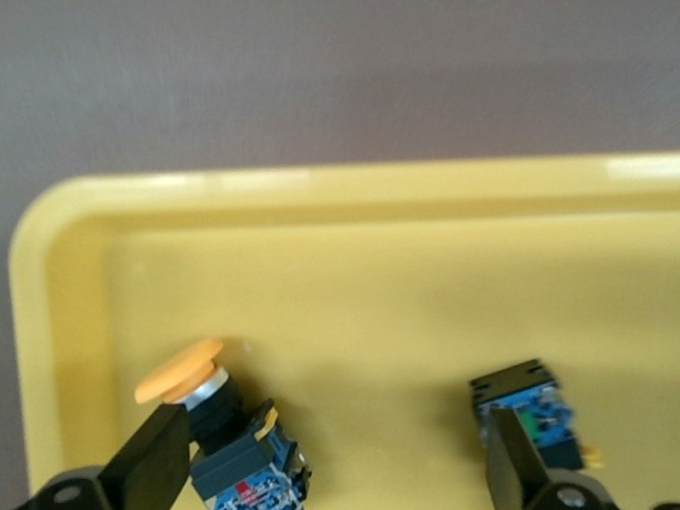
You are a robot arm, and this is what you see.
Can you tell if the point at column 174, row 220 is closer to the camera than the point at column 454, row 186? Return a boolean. False
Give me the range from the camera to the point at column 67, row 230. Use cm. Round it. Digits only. 22
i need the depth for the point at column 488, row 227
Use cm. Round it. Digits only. 23
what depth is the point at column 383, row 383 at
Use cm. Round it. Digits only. 24
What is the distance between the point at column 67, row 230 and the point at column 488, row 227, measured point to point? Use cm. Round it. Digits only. 17
